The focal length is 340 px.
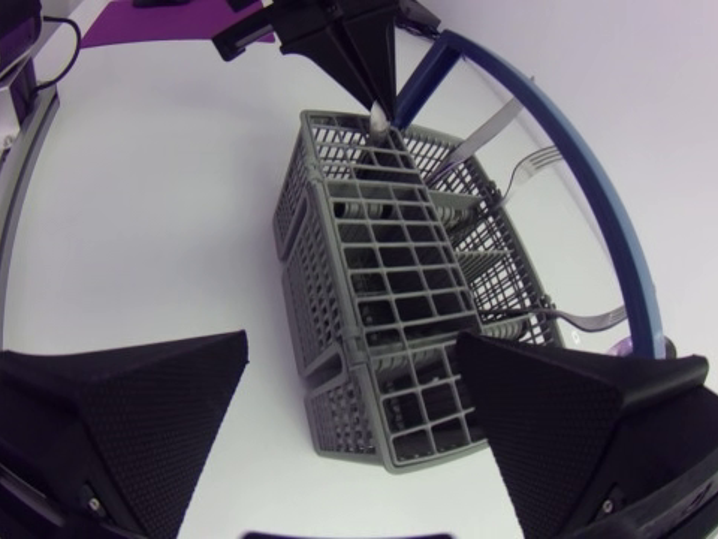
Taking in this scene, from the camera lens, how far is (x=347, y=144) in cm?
20.9

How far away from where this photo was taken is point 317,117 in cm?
21.1

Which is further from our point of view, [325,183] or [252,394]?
[252,394]

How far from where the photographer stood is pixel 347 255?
0.168m

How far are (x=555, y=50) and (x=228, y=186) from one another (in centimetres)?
75.8

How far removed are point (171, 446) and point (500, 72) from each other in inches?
7.61

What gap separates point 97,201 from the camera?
0.238m

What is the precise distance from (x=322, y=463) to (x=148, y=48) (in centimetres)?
57.1

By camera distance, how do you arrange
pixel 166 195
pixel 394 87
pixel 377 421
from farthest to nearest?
pixel 166 195, pixel 394 87, pixel 377 421

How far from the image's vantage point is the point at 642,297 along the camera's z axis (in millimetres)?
88

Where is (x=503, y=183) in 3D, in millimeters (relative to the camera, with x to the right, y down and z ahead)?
(233, -136, 500)

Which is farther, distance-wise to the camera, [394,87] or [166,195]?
[166,195]

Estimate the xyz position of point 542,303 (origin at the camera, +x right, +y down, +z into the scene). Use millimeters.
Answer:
(128, 25, 213)

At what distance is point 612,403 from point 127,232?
313mm

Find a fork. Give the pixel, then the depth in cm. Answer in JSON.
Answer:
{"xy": [531, 160], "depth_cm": 21.6}

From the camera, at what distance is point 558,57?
0.561 metres

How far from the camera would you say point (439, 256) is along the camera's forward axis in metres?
0.187

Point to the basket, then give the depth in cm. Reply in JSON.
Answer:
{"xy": [385, 285], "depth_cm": 16.3}

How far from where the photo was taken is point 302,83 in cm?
43.3
